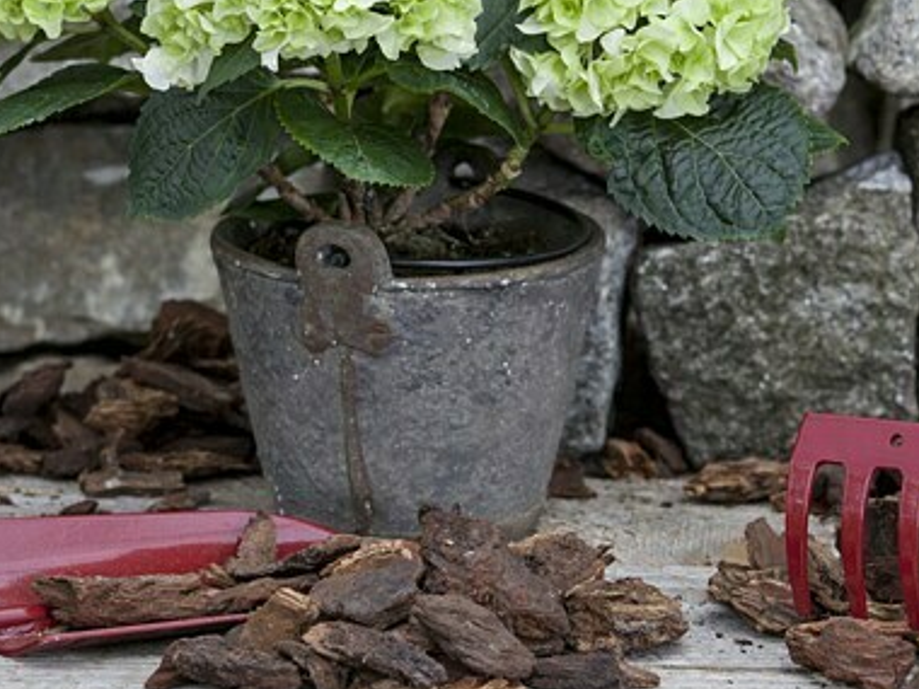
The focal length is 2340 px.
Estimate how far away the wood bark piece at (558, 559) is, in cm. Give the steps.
Edge pixels: (517, 553), (613, 553)
Real span ≈ 9.7 cm
Span in the image = 613 − 517 = 96 px
Distance = focal length × real span ÷ span in the image = 2340 × 9.7 ÷ 96 = 236.4 cm
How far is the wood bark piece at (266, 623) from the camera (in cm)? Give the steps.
Edge pixels: (248, 647), (307, 594)
Real span ≈ 7.7 cm
Span in the image = √((307 − 248)² + (647 − 594)²) = 79 px
Distance = focal length × real span ÷ span in the image = 2340 × 7.7 ÷ 79 = 228.1 cm
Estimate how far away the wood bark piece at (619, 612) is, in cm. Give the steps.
Edge pixels: (570, 623), (685, 613)
Real span ≈ 11.4 cm
Span in the image = √((685 − 570)² + (623 − 613)²) = 115 px
Distance = focal length × real span ÷ span in the image = 2340 × 11.4 ÷ 115 = 232.0 cm
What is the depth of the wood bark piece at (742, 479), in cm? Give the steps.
Edge pixels: (686, 481), (786, 481)
Real span ≈ 12.0 cm
Span in the image = 786 − 686 = 100 px
Distance = focal length × real span ÷ span in the image = 2340 × 12.0 ÷ 100 = 280.8 cm
